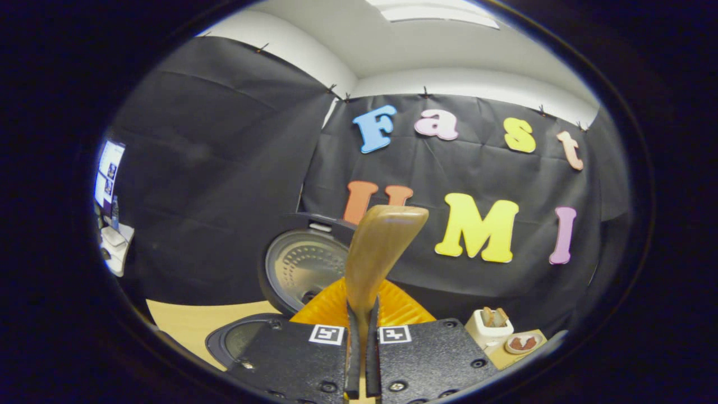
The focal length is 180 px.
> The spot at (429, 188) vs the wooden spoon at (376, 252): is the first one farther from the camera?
yes
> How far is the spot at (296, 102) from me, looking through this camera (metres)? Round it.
0.83 m
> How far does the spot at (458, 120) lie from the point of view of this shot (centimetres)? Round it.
77 cm
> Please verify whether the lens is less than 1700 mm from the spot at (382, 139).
yes
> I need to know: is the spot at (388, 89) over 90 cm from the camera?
yes
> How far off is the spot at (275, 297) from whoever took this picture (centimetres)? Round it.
23 cm
